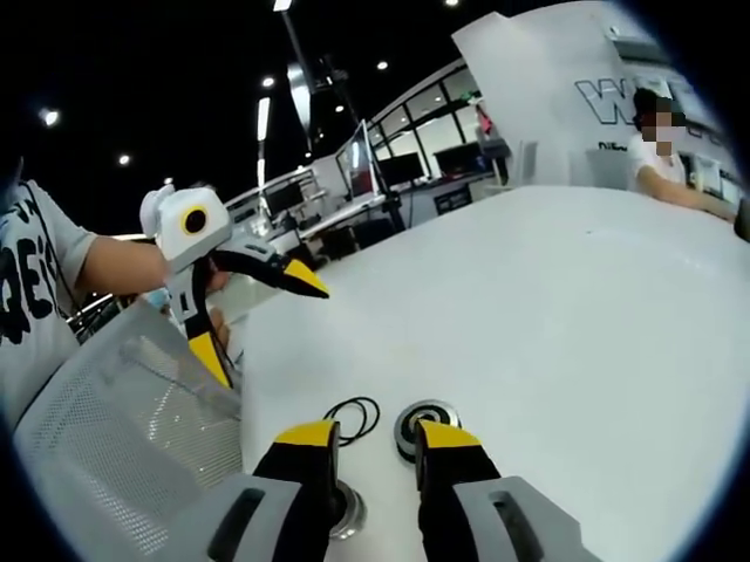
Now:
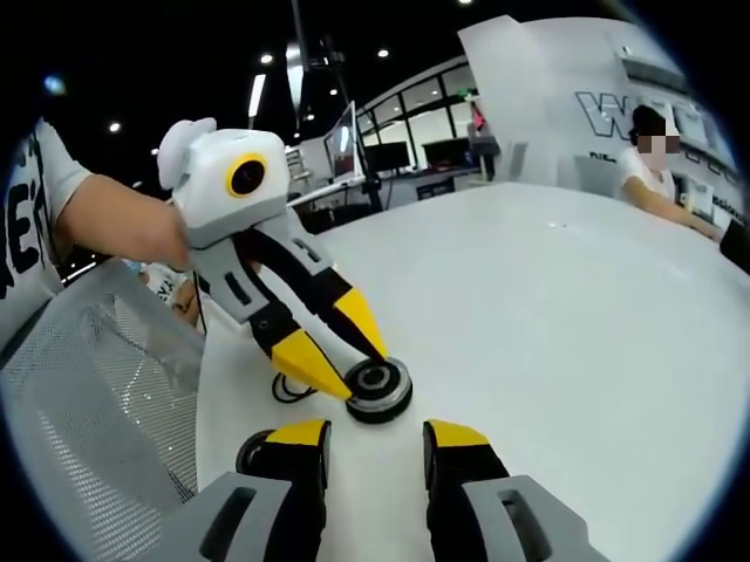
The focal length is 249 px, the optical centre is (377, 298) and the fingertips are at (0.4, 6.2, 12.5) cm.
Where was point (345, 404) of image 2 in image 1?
[396, 446]
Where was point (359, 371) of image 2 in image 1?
[410, 416]
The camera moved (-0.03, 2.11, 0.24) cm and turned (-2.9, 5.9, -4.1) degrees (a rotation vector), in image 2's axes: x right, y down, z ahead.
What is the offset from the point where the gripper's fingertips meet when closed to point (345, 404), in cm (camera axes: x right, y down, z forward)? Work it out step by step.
Same point in image 1: (396, 446)
Lens distortion: too large to triangulate
Depth ≈ 14.1 cm
Right of the camera ≈ -2.0 cm
Down from the camera ≈ 6.5 cm
From the fingertips = (right, down, depth) − fingertips = (-2.0, 6.5, 14.1) − (0.4, 6.2, 12.5) = (-2.4, 0.3, 1.6) cm
Is that point where the fingertips would close? no
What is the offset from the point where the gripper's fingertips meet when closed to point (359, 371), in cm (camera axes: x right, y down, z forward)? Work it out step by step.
Same point in image 1: (410, 416)
Lens distortion: too large to triangulate
Depth ≈ 14.9 cm
Right of the camera ≈ -1.1 cm
Down from the camera ≈ 4.6 cm
From the fingertips = (right, down, depth) − fingertips = (-1.1, 4.6, 14.9) − (0.4, 6.2, 12.5) = (-1.5, -1.6, 2.4) cm
Is that point where the fingertips would close? no
